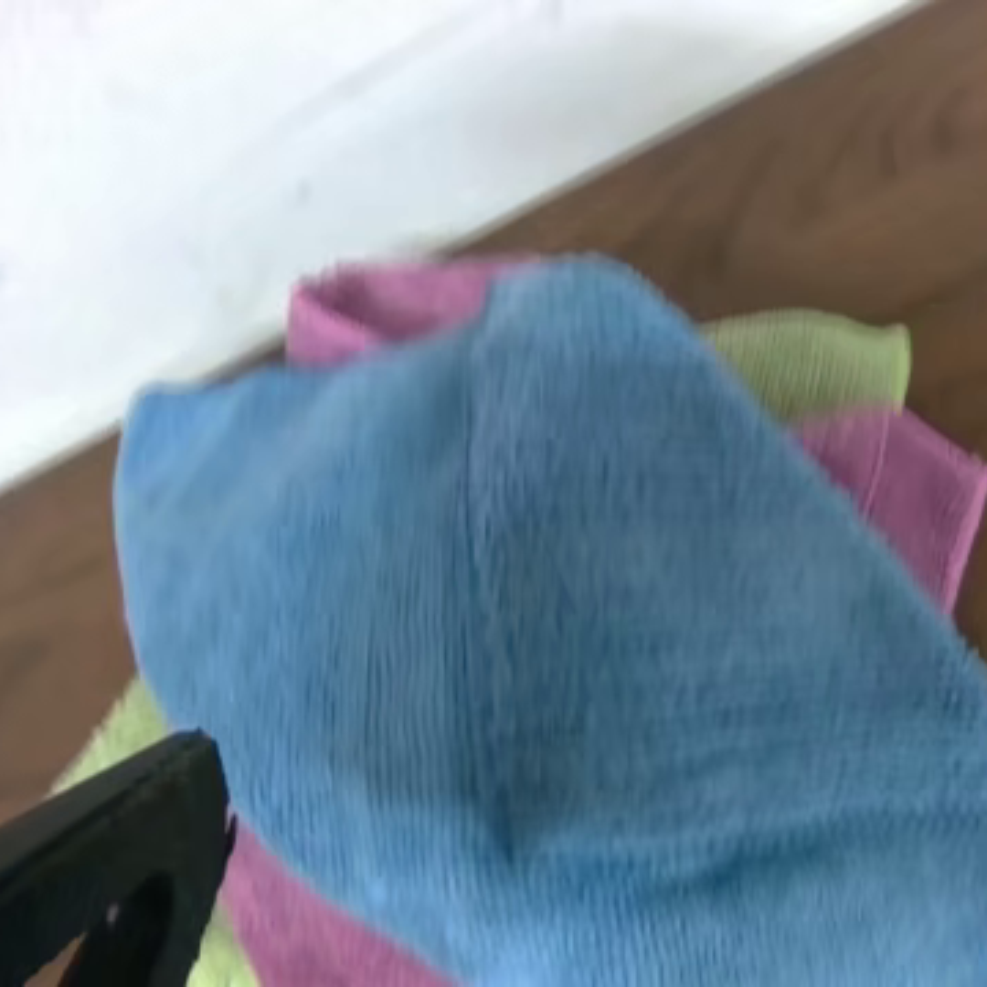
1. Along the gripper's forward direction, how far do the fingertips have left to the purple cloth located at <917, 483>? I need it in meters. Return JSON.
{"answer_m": 0.132}
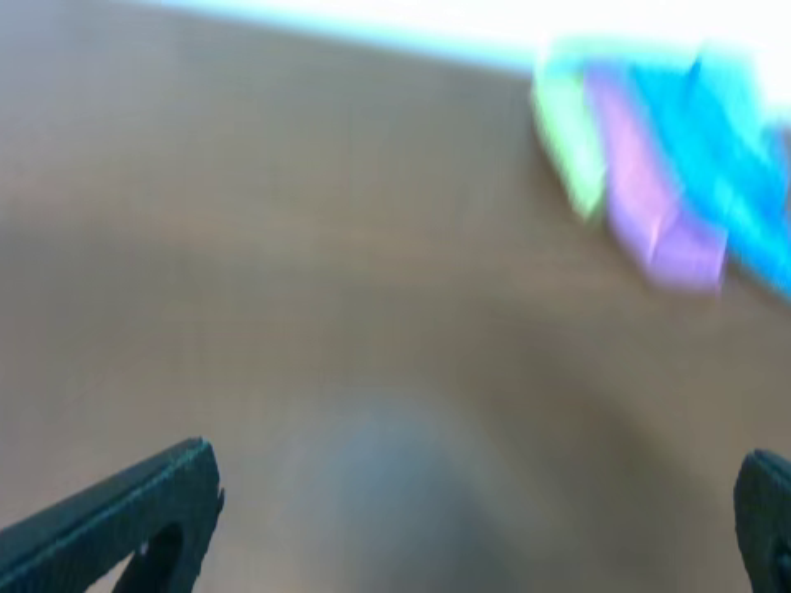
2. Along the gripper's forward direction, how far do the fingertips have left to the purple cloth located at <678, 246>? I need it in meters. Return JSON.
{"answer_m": 0.278}
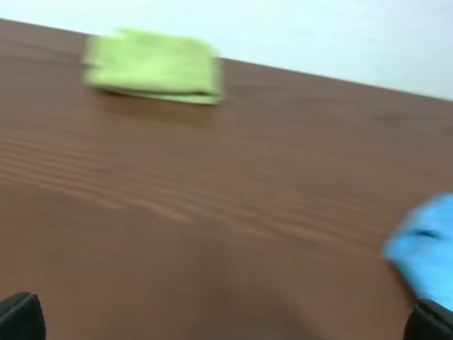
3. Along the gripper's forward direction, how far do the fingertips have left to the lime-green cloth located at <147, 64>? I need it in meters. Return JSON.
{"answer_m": 0.408}
